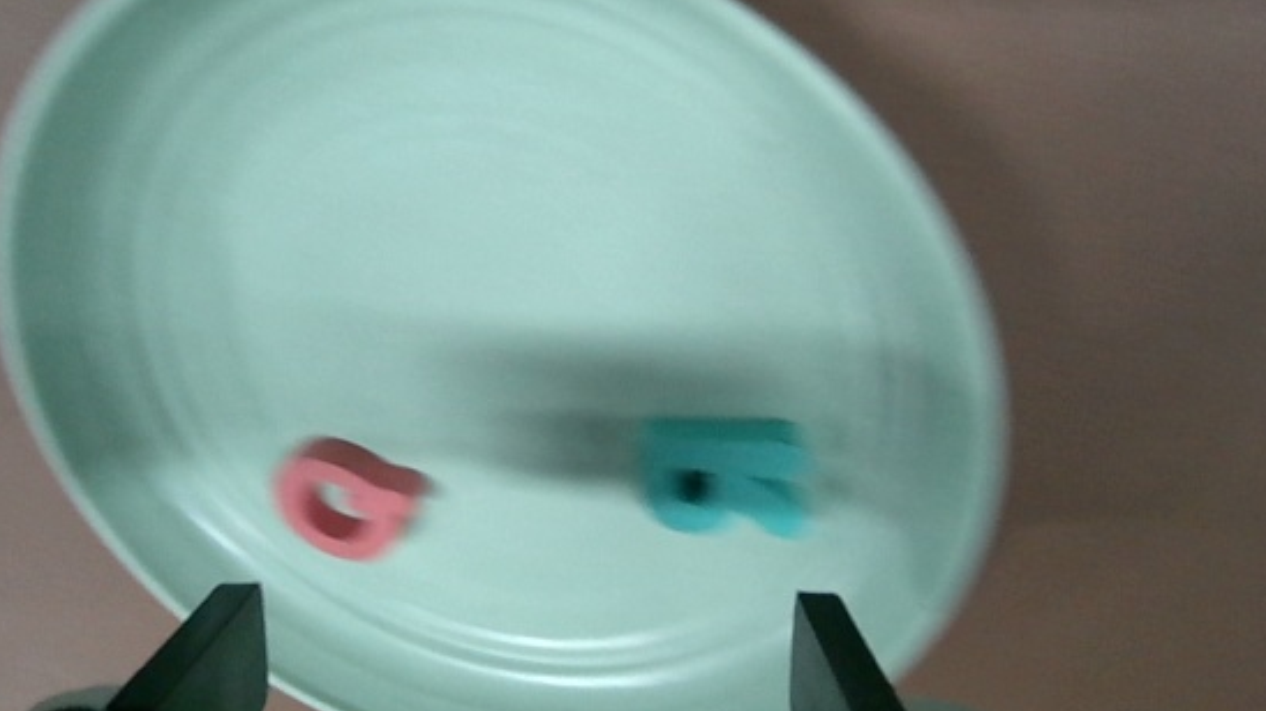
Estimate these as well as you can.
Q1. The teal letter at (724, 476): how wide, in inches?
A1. 0.9

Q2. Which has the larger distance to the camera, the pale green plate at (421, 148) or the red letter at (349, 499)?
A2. red letter

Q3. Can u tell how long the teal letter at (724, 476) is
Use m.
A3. 0.036

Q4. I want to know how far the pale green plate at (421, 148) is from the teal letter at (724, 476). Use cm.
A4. 8.9

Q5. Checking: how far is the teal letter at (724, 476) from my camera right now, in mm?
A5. 183

